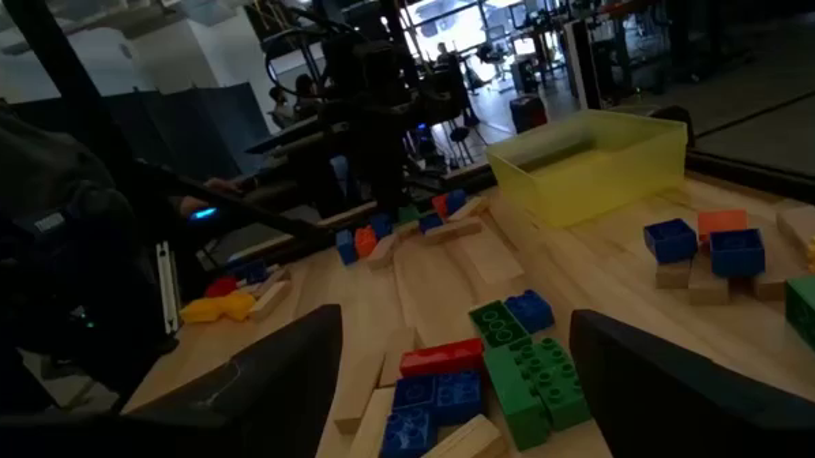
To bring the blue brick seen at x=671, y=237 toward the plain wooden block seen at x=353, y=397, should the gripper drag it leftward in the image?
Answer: yes
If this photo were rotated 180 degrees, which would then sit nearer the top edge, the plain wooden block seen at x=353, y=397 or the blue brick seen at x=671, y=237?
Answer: the plain wooden block
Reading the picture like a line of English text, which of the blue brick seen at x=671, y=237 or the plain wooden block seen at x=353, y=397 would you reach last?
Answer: the blue brick
